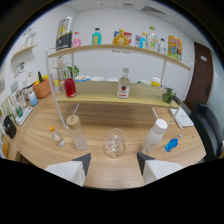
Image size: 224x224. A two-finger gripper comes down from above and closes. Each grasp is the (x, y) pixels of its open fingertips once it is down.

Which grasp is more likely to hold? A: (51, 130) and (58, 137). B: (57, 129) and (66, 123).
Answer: A

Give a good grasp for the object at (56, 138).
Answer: [[48, 137], [61, 130]]

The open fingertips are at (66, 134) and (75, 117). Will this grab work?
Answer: Yes

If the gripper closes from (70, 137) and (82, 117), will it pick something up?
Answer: Yes

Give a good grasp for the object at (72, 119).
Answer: [[65, 130], [84, 123]]

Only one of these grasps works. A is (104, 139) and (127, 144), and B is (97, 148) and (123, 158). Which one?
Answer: A

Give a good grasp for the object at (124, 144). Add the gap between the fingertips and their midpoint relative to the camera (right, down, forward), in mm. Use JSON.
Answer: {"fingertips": [[102, 141], [128, 145]], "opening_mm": 90, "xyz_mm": [11, 103, 278]}

